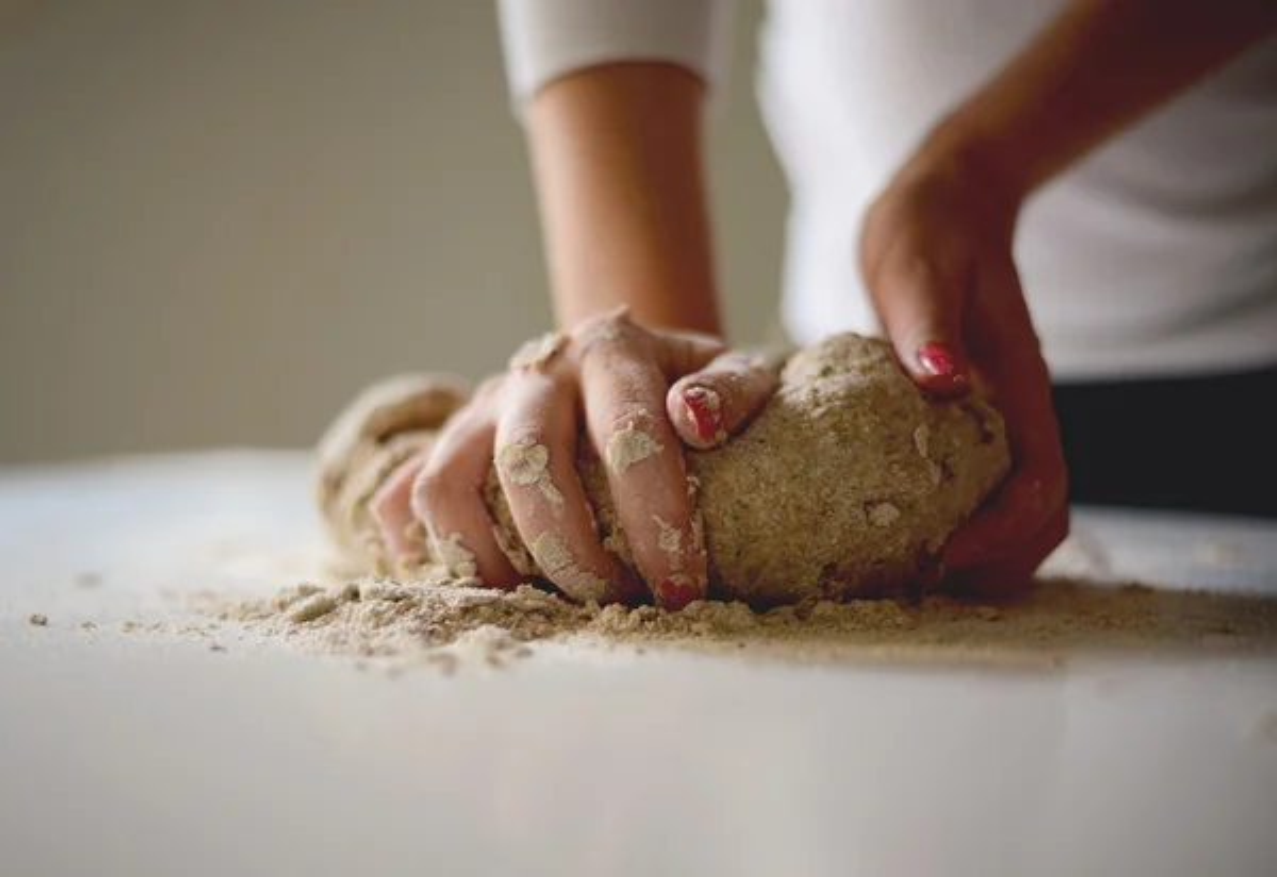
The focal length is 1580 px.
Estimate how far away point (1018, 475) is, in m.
0.52
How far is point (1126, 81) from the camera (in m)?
0.54
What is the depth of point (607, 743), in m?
0.38
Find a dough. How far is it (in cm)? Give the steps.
Position in the image: (782, 482)
Edge pixels: (322, 494), (1005, 469)
Apparent size = sqrt((1005 - 322)^2 + (494 - 469)^2) = 683 px
Real size ≈ 21.0 cm
Distance from the camera = focal length * real size / apparent size = 1580 * 21.0 / 683 = 48.6 cm
